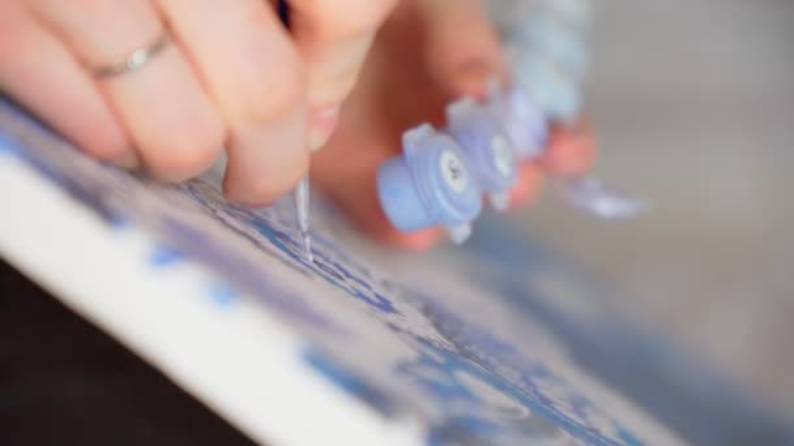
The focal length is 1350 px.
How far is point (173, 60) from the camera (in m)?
0.265
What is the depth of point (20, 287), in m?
0.371
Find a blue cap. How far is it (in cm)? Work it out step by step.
Position in the image: (430, 185)
Edge pixels: (402, 136), (465, 239)
Size in the image = sqrt((465 - 402)**2 + (239 - 136)**2) = 121 px
Actual size ~ 2.9 cm
Depth = focal length * actual size / size in the image = 1350 * 2.9 / 121 = 32.4 cm
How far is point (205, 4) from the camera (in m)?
0.265
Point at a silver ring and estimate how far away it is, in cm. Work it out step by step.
Position in the image: (133, 59)
Edge pixels: (99, 77), (170, 39)
Size in the image = sqrt((170 - 99)**2 + (77 - 39)**2) = 81 px
Actual size ~ 1.6 cm
Depth = focal length * actual size / size in the image = 1350 * 1.6 / 81 = 26.7 cm
